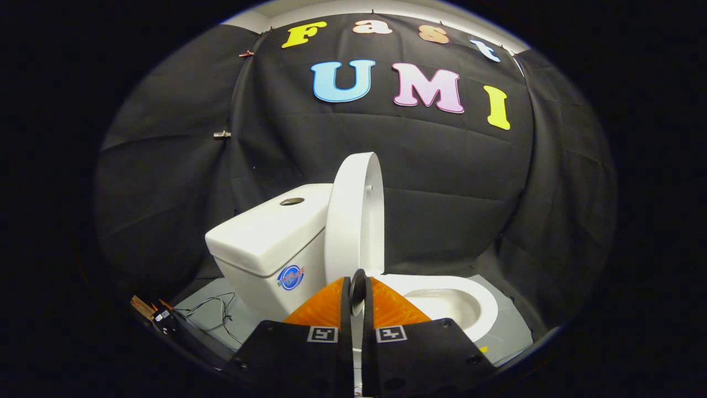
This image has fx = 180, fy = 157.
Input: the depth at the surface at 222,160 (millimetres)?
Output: 743 millimetres.
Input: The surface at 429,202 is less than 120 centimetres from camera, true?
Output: Yes.
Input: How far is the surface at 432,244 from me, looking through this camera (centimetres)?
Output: 87.6 centimetres.
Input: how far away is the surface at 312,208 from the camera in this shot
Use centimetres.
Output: 27.3 centimetres.
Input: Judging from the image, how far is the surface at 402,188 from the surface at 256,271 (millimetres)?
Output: 711 millimetres.
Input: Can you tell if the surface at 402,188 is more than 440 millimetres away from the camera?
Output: Yes.
